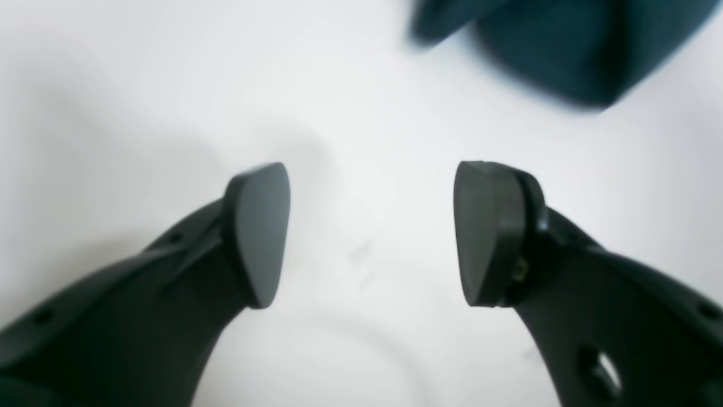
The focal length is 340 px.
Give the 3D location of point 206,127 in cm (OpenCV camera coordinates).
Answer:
(-9.4, -4.6, 21.3)

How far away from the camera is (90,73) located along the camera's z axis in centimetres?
21.8

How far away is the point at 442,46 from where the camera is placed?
0.20m

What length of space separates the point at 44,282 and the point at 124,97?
0.422 ft

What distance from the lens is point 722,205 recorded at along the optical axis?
193 mm

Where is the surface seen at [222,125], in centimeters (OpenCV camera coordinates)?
(-8.4, -4.7, 21.2)

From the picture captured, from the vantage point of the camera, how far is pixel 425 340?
0.20 meters

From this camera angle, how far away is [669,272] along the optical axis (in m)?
0.19

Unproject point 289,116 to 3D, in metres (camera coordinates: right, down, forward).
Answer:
(-0.043, -0.053, 0.210)

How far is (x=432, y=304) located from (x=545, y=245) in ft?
0.46

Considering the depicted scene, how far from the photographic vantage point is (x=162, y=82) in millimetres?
213

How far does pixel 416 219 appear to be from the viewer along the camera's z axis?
0.20 meters

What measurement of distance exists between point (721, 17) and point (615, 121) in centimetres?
9.1

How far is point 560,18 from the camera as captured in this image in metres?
0.19

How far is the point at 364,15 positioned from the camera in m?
0.20

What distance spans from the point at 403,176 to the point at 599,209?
0.393 feet

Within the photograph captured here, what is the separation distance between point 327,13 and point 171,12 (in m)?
0.10

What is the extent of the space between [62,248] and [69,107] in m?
0.09
